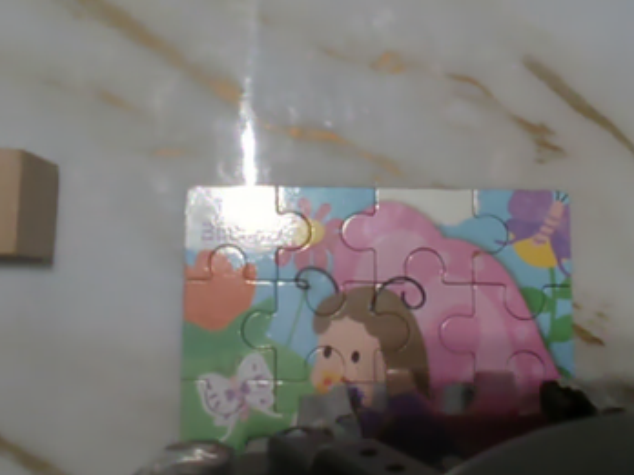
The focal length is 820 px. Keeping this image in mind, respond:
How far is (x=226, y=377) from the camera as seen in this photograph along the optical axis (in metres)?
0.26

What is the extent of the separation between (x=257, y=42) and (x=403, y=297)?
0.308 feet

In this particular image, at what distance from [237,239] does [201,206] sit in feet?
0.05

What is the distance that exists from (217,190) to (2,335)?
82mm

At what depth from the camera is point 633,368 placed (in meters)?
0.26

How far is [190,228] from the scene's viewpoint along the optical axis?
25.9cm

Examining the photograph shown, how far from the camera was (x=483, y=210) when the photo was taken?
0.26 m

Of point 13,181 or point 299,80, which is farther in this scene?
point 299,80

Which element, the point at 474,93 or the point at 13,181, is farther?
the point at 474,93

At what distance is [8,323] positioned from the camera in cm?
26.0

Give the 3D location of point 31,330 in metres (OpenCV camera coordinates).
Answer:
(-0.090, 0.029, 0.260)

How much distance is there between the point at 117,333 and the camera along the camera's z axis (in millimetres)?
259

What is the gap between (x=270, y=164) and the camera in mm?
262

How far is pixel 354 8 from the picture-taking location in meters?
0.26

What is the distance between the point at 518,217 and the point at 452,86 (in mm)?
46

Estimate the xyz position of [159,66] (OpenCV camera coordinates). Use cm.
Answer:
(-5.1, -5.5, 26.4)

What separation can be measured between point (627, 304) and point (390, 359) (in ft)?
0.25

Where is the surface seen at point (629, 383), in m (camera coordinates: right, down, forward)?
(0.096, 0.045, 0.257)

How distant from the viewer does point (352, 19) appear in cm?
26.4

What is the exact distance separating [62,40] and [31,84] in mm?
17
